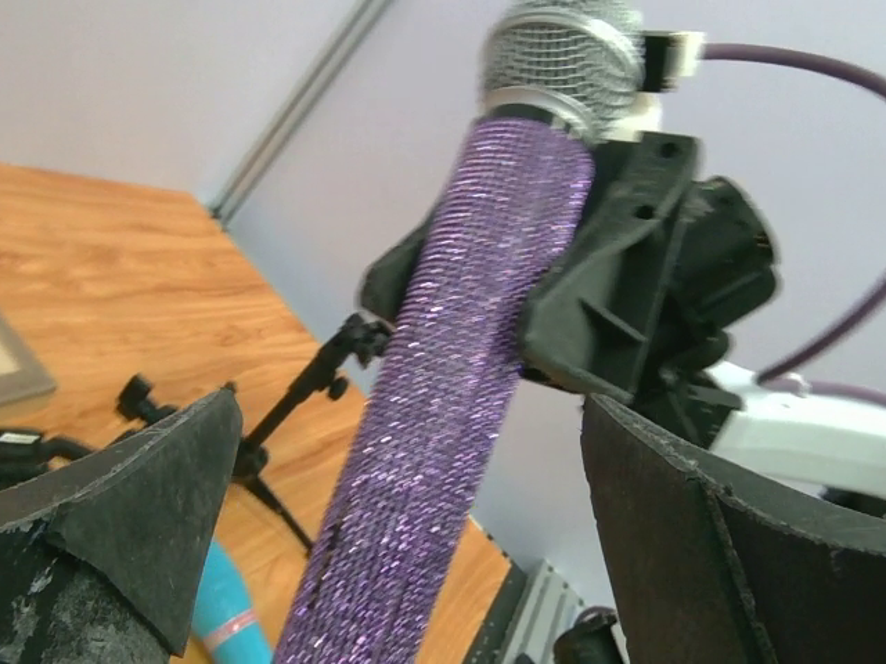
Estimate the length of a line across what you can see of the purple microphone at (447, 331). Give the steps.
Actual size ≈ 3.6 cm
Edges: (399, 314), (518, 356)
Size in pixels = sqrt((518 - 399)^2 + (356 - 314)^2) = 126 px
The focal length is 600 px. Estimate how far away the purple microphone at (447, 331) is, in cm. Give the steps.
Distance = focal length * actual size / size in pixels = 600 * 3.6 / 126 = 17.1 cm
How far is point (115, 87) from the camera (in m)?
0.671
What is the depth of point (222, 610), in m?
0.398
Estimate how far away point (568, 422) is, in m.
0.815
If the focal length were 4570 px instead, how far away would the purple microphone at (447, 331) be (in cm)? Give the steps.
Distance = focal length * actual size / size in pixels = 4570 * 3.6 / 126 = 130.6 cm
